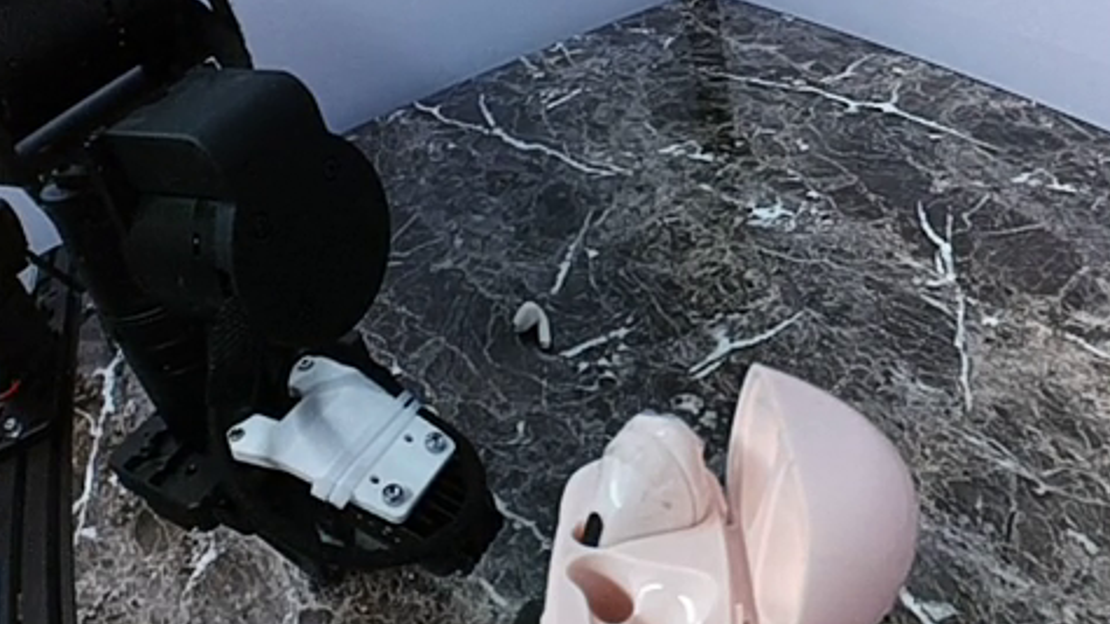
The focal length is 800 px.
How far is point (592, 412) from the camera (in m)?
0.382
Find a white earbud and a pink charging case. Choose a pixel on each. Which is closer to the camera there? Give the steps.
White earbud: at (655, 487), depth ≈ 8.9 cm
Pink charging case: at (795, 557), depth ≈ 6.8 cm
Depths: 6.8 < 8.9
Answer: pink charging case
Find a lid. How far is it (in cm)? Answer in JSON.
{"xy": [823, 498], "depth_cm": 7.2}
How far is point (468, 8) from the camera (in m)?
0.795
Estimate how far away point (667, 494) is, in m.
0.089
